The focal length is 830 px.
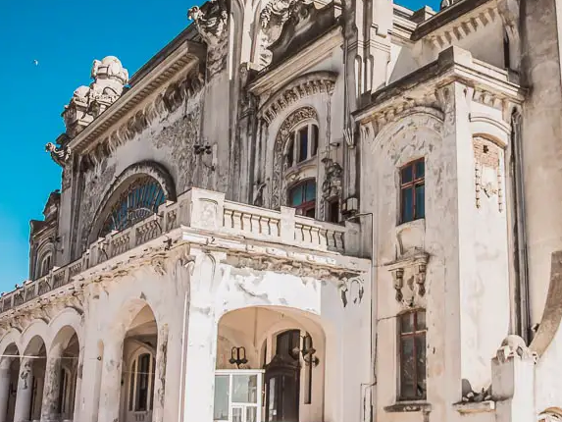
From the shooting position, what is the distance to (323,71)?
2600cm

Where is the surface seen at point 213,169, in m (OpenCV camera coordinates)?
(-2.41, -1.50, 30.33)

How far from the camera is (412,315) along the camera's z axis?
21074 millimetres

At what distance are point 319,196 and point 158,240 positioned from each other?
6305 mm

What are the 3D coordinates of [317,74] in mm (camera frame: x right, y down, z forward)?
(1142, -4289, 26094)

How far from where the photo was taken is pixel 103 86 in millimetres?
48216

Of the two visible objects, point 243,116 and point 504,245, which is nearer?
point 504,245

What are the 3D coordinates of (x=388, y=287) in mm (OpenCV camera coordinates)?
(2828, 1995, 21701)

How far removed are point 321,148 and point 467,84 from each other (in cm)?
633

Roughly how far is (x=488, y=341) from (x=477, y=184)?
153 inches

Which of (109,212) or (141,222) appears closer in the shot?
(141,222)

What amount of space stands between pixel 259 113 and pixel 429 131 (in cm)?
917

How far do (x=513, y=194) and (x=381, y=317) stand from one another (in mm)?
4733

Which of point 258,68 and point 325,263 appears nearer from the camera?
point 325,263

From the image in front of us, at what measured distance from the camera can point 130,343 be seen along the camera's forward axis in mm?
28615

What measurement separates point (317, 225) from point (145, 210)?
1680cm

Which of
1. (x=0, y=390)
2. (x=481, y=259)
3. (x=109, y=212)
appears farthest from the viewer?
(x=109, y=212)

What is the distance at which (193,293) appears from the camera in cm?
1967

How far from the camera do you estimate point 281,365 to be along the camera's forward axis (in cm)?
2429

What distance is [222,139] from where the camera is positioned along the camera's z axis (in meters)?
30.2

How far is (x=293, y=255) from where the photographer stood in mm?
21102

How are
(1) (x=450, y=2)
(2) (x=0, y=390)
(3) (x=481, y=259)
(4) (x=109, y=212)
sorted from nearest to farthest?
1. (3) (x=481, y=259)
2. (1) (x=450, y=2)
3. (2) (x=0, y=390)
4. (4) (x=109, y=212)

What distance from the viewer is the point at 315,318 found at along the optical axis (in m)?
21.7
